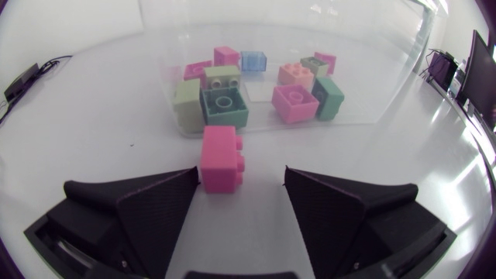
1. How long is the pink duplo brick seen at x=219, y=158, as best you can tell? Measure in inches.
1.7
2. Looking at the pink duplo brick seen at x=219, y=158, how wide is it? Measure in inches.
0.9
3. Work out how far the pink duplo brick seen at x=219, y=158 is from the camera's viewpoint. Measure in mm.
91
